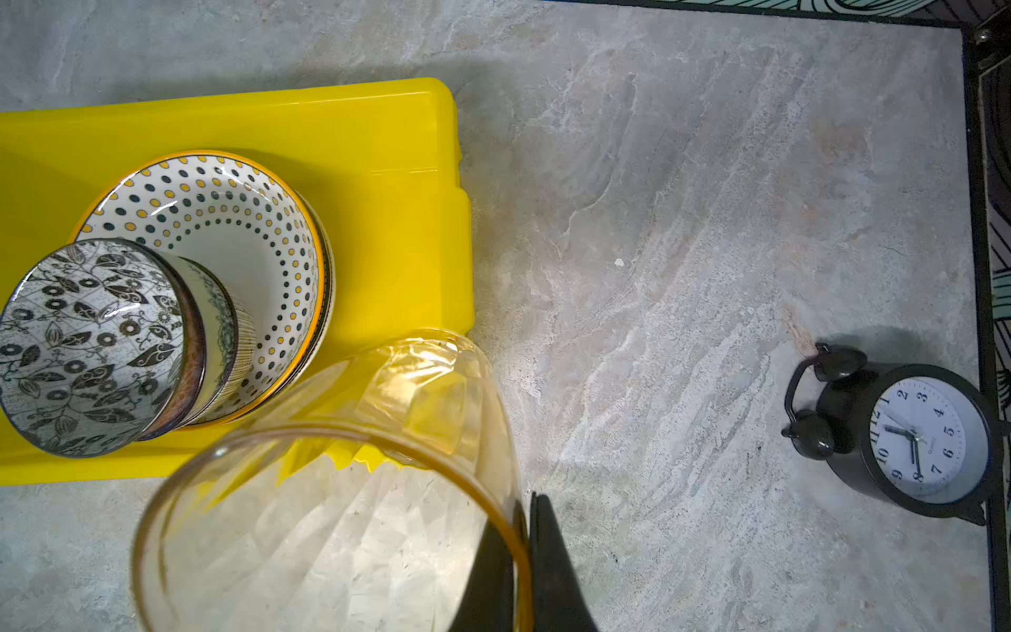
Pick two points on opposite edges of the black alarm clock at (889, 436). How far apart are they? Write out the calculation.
Actual size ≈ 9.8 cm
Edges: (875, 497), (907, 364)
Size in pixels = √((907 - 875)² + (497 - 364)²) = 137 px
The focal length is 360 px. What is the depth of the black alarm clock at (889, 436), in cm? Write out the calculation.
Depth = focal length · actual size / size in pixels = 360 · 9.8 / 137 = 25.8 cm
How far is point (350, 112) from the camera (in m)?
0.259
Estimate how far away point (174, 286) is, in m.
0.203
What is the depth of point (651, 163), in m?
0.339
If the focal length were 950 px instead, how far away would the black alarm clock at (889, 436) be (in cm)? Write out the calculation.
Depth = focal length · actual size / size in pixels = 950 · 9.8 / 137 = 68.0 cm
